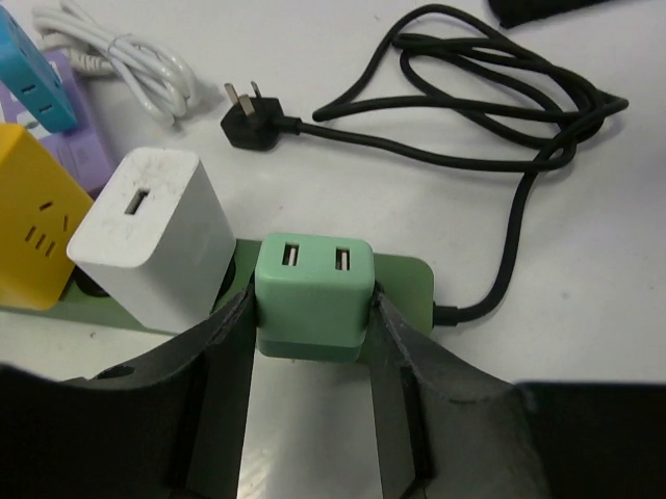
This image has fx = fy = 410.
Scanning upward from the bottom edge of the image, which of the black three-pin plug or the green power strip do you hit last? Return JSON.
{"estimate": "the black three-pin plug"}
With fake shallow focus locked on the nearest part of the scene, which of the black three-pin plug or the green adapter at pixel [313, 280] would look crisper? Return JSON.
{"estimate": "the green adapter"}
From the camera's viewpoint, would 'go left of the black three-pin plug' be a good hint for finding the green power strip? Return JSON.
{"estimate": "no"}
An instruction says 'move ___ from the white adapter at pixel [153, 241] to reach the green power strip' in the camera's view. Which word would make it wrong, right or left? Return JSON.
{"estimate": "left"}
Rotating the picture 90 degrees counterclockwise, which would sit farther left, the black three-pin plug or the green power strip? Return JSON.
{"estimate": "the black three-pin plug"}
